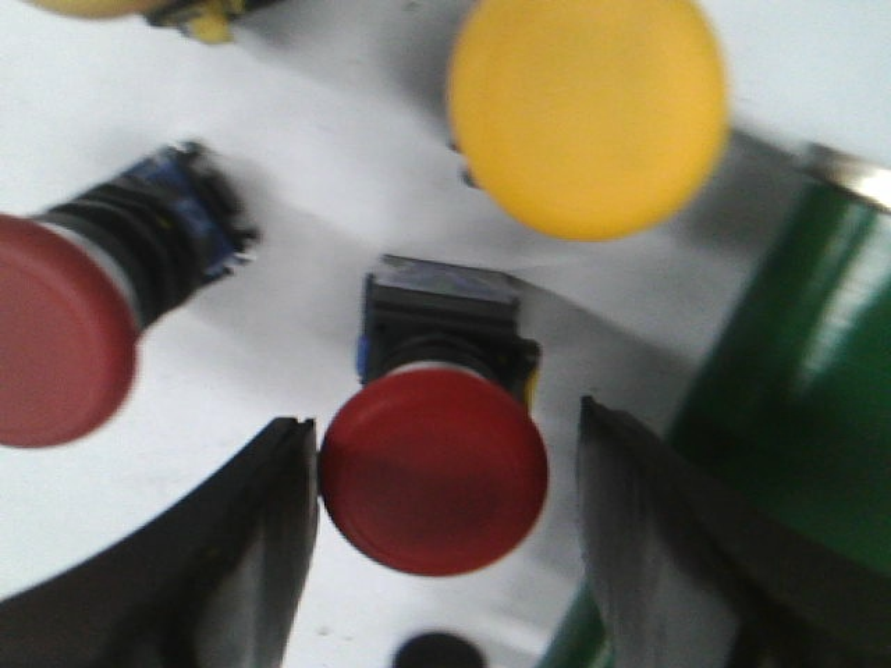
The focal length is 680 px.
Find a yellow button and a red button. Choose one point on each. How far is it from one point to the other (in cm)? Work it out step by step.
Yellow button: pixel (589, 103), depth ≈ 9.3 cm
Red button: pixel (435, 465), depth ≈ 11.2 cm
Offset across the image ≈ 5.8 cm
Depth offset = 11.2 − 9.3 = 1.9 cm
Total distance = √(offset across the image² + depth offset²) = √(5.8² + 1.9²) = 6.1 cm
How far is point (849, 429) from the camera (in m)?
0.116
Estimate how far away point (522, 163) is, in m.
0.096
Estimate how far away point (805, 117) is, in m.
0.168
